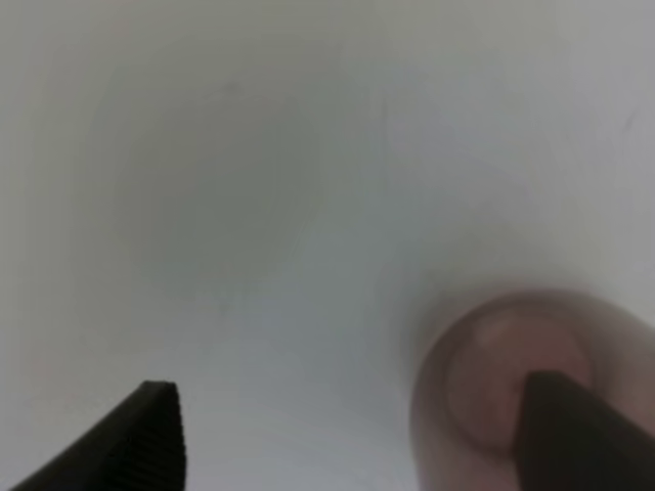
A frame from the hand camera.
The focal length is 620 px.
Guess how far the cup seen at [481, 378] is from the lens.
6.1 in
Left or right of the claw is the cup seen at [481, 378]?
right
